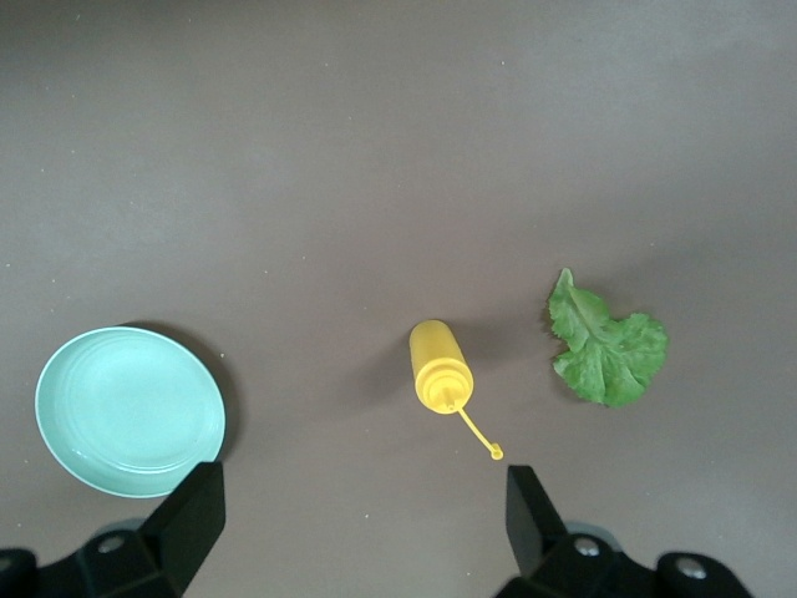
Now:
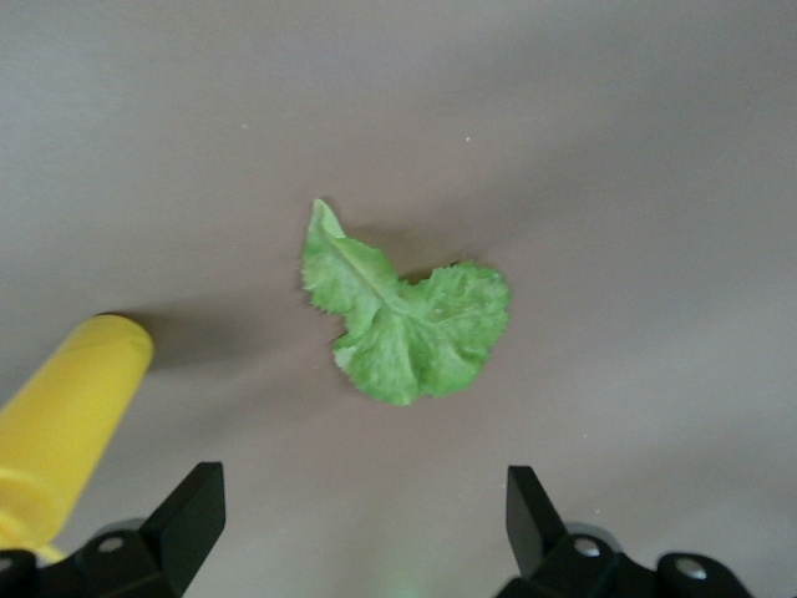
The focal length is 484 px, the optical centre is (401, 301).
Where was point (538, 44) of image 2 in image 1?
[696, 196]
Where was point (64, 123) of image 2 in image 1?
[448, 216]
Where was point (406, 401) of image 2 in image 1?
[599, 400]
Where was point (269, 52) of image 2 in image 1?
[555, 191]
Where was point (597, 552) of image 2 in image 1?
on the gripper
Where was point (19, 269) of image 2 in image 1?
[399, 289]
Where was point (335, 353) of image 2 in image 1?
[554, 364]
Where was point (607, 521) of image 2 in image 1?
[729, 545]
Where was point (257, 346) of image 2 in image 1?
[509, 353]
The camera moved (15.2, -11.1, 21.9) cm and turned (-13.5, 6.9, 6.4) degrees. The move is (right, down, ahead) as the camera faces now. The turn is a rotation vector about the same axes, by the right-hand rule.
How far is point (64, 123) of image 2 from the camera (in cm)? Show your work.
Match in image 1: (448, 216)
Lens distortion: small
Corrected for the turn = (448, 216) rotated by (13.5, -6.9, -6.4) degrees = (374, 90)
Parallax in x = 374 - 64 = 310 px
Pixels from centre = 374 - 401 = -27 px
Depth = (focal length * move right - pixels from centre * move ahead) / parallax = (484 * 15.2 - (-27) * 21.9) / 310 = (7356.8 - (-591.3)) / 310 = 7948.1 / 310 = 25.6 cm
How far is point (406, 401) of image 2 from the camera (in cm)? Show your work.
Match in image 1: (599, 400)
Lens distortion: small
Corrected for the turn = (599, 400) rotated by (13.5, -6.9, -6.4) degrees = (534, 265)
Parallax in y = 265 - 401 = -136 px
Pixels from centre = 265 - 301 = -36 px
Depth = (focal length * move down - pixels from centre * move ahead) / parallax = (484 * (-11.1) - (-36) * 21.9) / (-136) = (-5372.4 - (-788.4)) / (-136) = -4584 / (-136) = 33.7 cm
